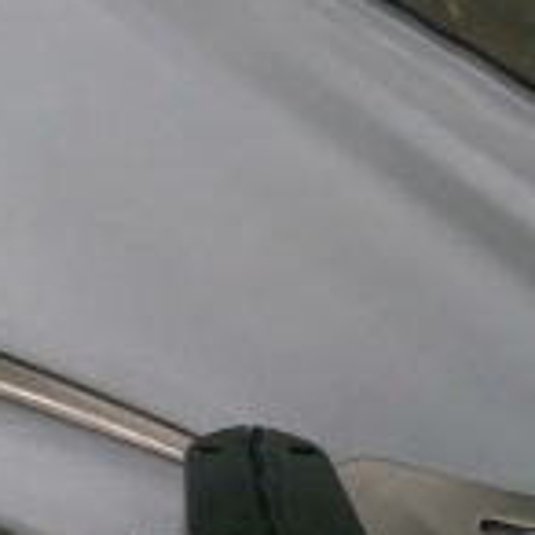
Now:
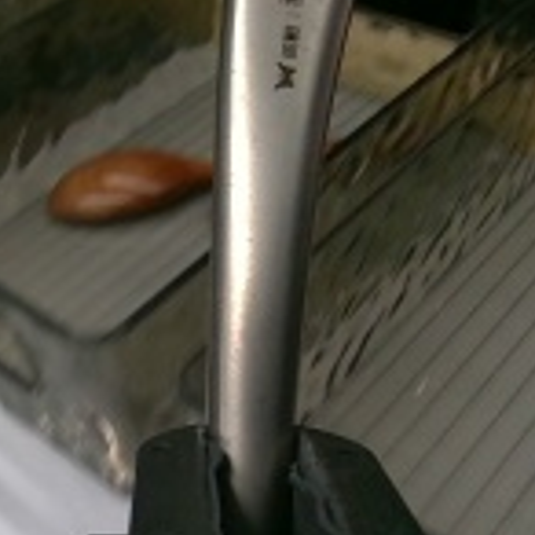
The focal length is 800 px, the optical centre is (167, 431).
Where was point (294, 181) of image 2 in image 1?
moved
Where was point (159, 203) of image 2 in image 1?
out of view
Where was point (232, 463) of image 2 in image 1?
moved
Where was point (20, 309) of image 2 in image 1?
out of view
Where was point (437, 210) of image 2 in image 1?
out of view
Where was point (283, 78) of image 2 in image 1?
moved
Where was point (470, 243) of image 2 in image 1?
out of view
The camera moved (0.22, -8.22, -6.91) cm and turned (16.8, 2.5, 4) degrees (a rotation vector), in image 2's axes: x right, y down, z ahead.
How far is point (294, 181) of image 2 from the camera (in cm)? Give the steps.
In image 1: it moved, so can't triangulate
Estimated depth ≈ 8.5 cm
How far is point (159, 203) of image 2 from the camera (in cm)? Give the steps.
In image 1: out of view, so can't triangulate
Estimated depth ≈ 34.5 cm
